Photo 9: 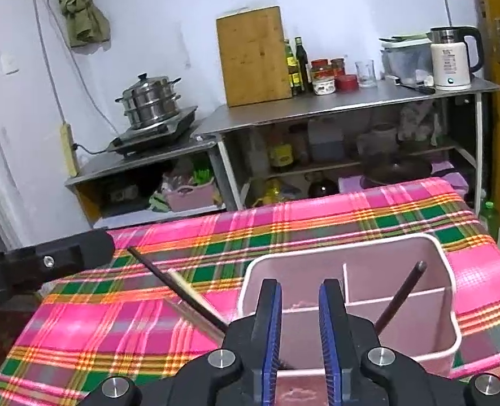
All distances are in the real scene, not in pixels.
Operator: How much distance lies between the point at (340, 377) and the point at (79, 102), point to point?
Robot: 1.80 meters
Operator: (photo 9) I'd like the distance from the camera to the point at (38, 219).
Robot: 1.26 meters
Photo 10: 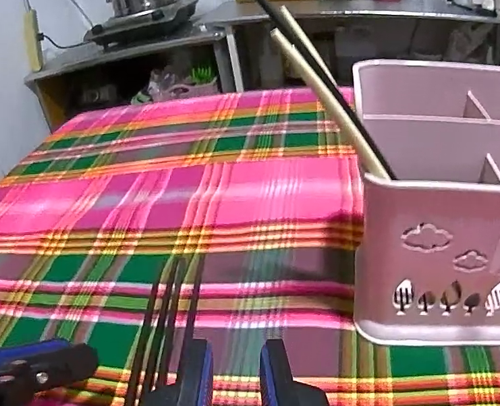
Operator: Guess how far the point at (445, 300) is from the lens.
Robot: 0.21 meters
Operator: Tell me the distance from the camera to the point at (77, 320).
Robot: 0.28 meters
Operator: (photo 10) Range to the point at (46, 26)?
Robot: 1.37 meters
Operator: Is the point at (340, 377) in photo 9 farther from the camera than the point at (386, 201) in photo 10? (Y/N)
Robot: N
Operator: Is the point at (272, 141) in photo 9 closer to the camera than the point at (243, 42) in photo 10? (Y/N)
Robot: N
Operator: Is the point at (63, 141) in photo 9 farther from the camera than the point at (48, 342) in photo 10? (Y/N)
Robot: Y
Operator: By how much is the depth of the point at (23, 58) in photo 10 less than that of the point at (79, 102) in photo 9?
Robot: 0.27 meters
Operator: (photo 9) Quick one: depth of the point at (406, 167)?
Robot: 1.33 meters
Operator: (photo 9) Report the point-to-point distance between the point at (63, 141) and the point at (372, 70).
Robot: 1.40 meters
